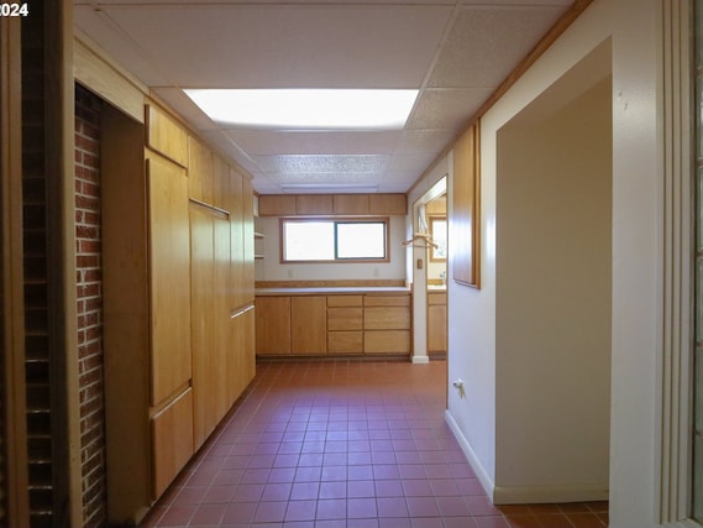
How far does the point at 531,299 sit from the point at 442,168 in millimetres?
1516

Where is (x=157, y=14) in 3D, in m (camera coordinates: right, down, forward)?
(-0.64, -0.82, 1.29)

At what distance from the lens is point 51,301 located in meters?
0.82

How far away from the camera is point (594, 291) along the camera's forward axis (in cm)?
188

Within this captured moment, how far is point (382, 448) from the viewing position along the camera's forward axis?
2.61 m

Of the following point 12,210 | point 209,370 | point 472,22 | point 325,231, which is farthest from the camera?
point 325,231

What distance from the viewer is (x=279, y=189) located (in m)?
4.78

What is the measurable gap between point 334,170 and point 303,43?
7.07 ft

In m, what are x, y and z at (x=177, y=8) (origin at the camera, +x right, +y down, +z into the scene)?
(-0.56, -0.82, 1.25)

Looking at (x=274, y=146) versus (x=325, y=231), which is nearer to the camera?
(x=274, y=146)

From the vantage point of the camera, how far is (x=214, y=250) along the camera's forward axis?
8.96 feet

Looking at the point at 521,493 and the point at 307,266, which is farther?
the point at 307,266

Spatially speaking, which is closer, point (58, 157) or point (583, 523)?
point (58, 157)

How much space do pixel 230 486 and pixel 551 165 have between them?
247 centimetres

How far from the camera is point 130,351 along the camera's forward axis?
1859 millimetres

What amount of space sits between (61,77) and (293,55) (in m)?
0.92

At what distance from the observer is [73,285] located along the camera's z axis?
85 cm

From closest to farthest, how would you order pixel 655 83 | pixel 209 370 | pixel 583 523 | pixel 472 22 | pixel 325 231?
pixel 655 83, pixel 472 22, pixel 583 523, pixel 209 370, pixel 325 231

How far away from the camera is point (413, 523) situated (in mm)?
1851

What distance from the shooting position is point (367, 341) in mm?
4914

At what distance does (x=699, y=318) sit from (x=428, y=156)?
2489mm

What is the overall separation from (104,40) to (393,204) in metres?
3.95

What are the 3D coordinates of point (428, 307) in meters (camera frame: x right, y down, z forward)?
(0.99, 0.55, 4.89)
